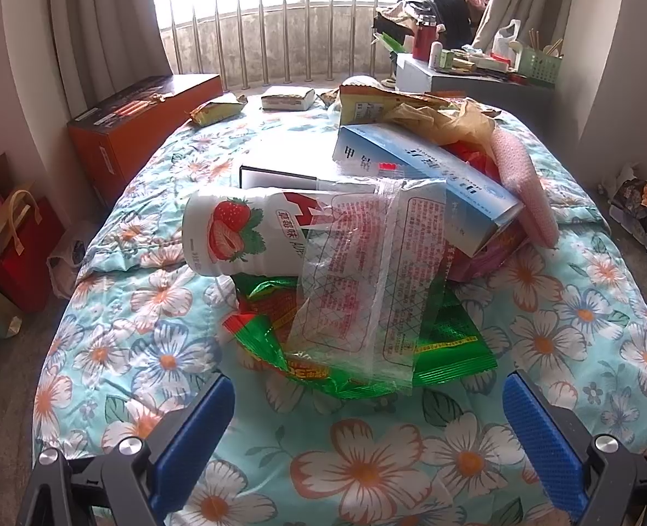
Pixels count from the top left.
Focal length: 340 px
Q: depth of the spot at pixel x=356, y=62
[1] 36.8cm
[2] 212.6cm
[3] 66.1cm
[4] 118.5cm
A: [2]
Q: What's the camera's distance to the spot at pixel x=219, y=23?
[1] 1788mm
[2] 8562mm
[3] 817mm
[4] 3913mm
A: [1]
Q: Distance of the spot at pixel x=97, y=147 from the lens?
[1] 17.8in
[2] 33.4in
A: [2]
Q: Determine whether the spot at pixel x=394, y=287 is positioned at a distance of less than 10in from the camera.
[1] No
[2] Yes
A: [2]
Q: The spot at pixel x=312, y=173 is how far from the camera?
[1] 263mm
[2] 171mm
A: [1]
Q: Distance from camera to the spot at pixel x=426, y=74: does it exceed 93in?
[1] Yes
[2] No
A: [2]
